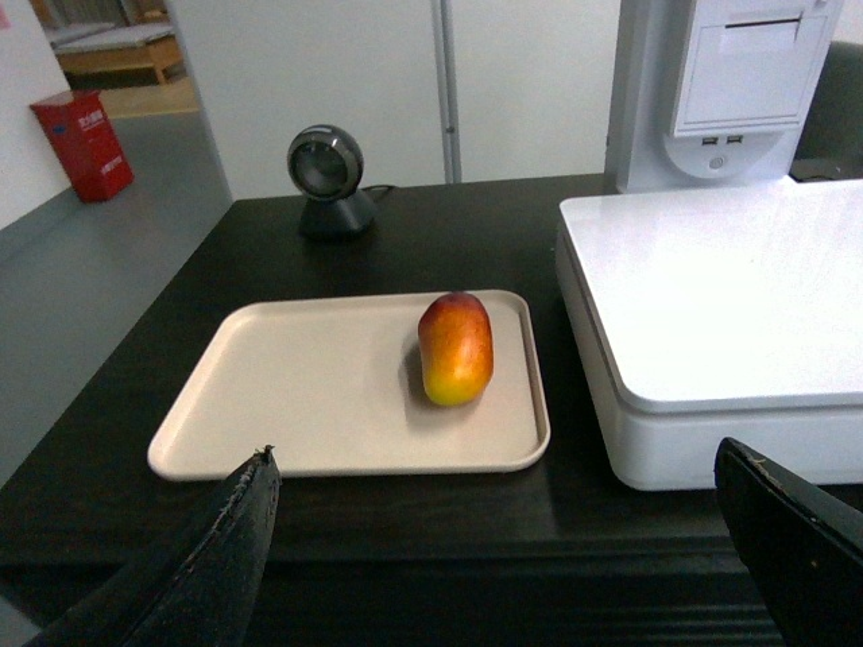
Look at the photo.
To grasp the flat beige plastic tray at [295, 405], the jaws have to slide left.
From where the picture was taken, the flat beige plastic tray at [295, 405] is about 447 millimeters away.
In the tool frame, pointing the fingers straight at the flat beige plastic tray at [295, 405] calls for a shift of 129 millimeters left and 208 millimeters down.
